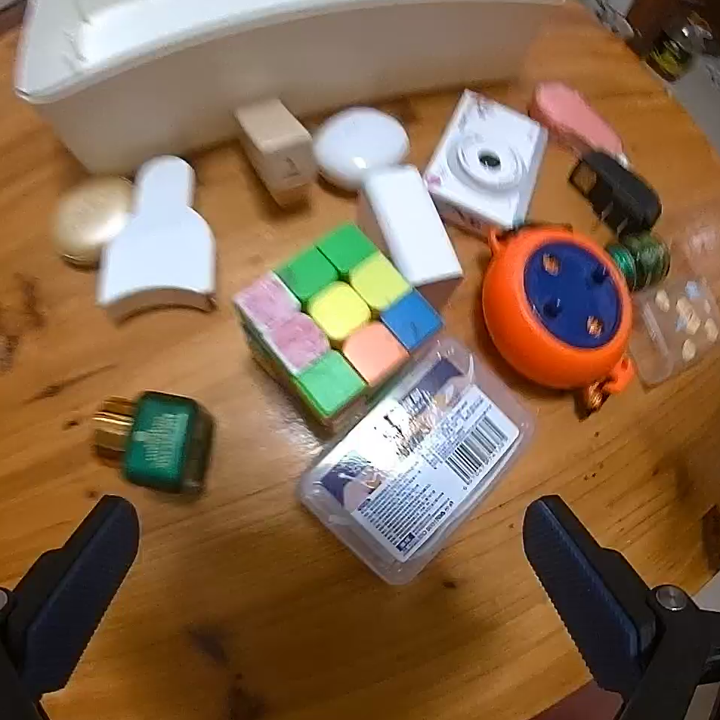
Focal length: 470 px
Operator: How far should the jaws open to grab the colourful cube?
Robot: roughly 0.018 metres
Operator: Work out how far the wooden table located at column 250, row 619 is from the camera's viewpoint.
Robot: roughly 0.177 metres
Operator: I'm wondering how far the white bin located at column 295, row 26 is from the orange round reel located at column 556, row 305.
Robot: roughly 0.170 metres
Operator: What's the z-distance of the green bottle from the camera?
Robot: roughly 0.159 metres
